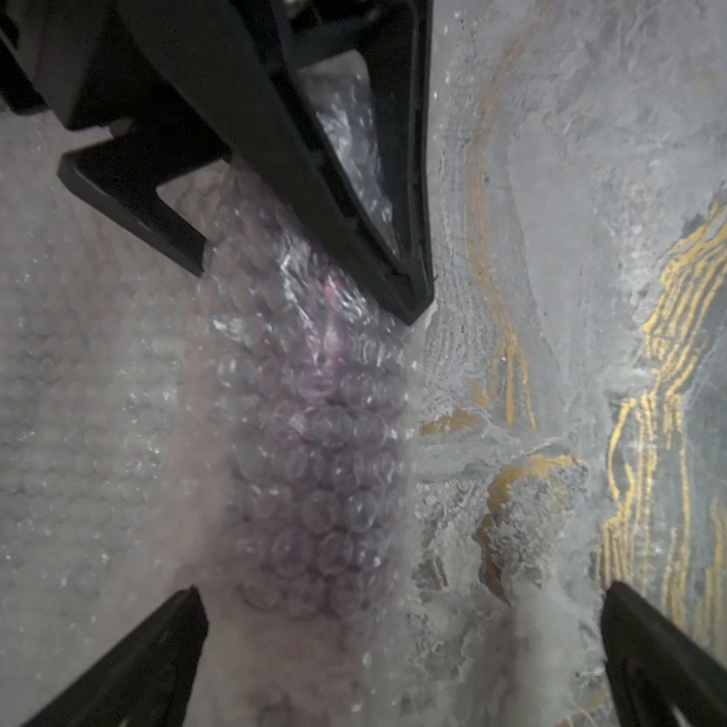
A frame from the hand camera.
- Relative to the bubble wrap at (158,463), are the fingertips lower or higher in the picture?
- Lower.
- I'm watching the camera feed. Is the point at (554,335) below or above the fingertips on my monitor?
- Above.
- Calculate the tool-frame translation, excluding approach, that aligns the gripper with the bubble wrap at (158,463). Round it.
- Left by 10 cm and down by 2 cm.
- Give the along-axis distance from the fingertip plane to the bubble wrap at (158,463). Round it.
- Roughly 7 cm.
